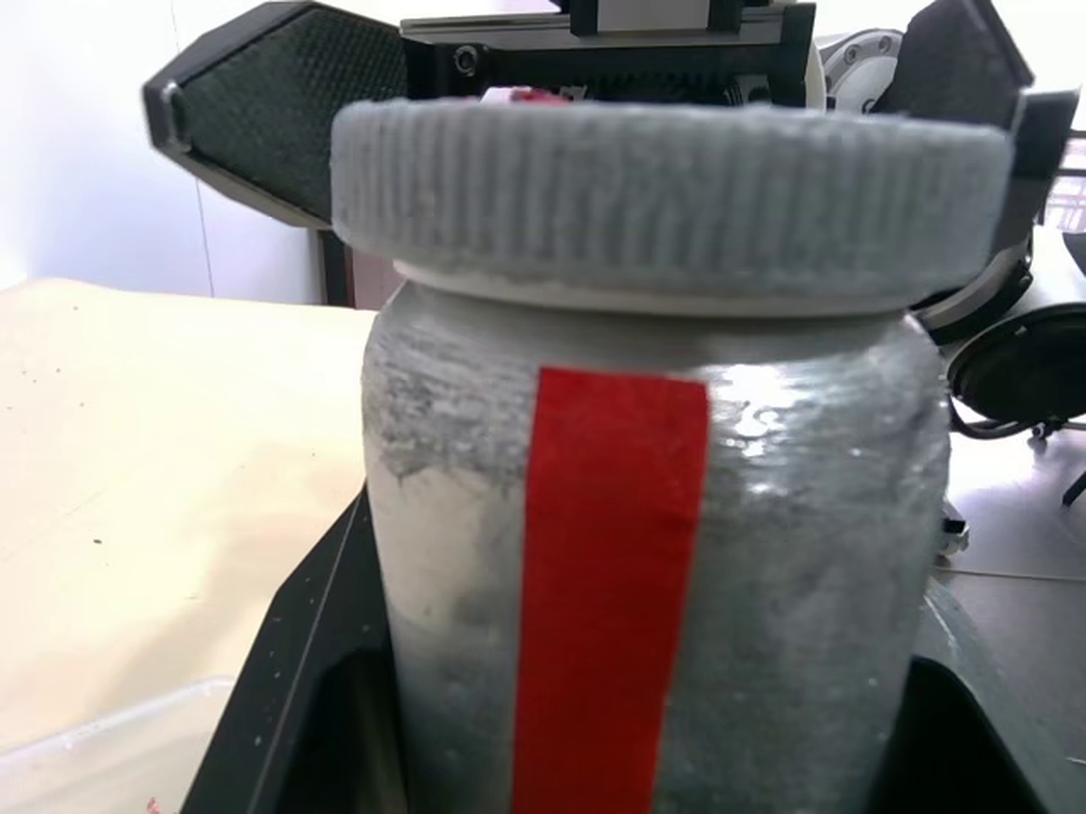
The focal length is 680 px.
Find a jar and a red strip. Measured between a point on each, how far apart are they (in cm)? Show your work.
Jar: pixel (786, 246), depth ≈ 5.6 cm
Red strip: pixel (616, 458), depth ≈ 6.0 cm
Difference across the image ≈ 2.3 cm
Depth difference = 6.0 - 5.6 = 0.4 cm
Distance = sqrt(difference across the image^2 + depth difference^2) = sqrt(2.3^2 + 0.4^2) = 2.3 cm
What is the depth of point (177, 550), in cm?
35.6
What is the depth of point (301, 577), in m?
0.07
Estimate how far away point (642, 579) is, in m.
0.06
